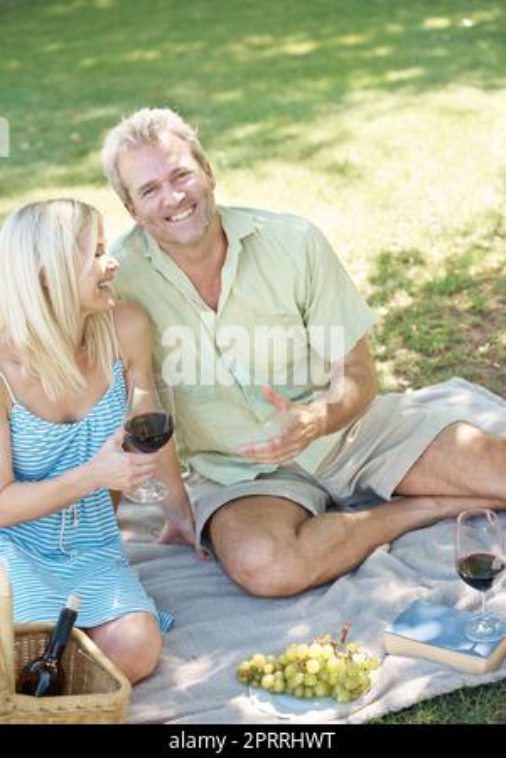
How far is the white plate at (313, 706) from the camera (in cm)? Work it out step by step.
Opposite edges: (253, 707), (379, 691)
Real size ≈ 38.5 cm
Size in the image = √((379 − 253)² + (707 − 691)²) = 127 px
Focal length ≈ 1310 px
Distance = focal length × real size / size in the image = 1310 × 38.5 / 127 = 397.1 cm
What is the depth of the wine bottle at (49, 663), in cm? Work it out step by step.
Opposite edges: (70, 596), (52, 696)
Real size ≈ 29.8 cm
Size in the image = √((70 − 52)² + (696 − 596)²) = 102 px
Distance = focal length × real size / size in the image = 1310 × 29.8 / 102 = 382.7 cm
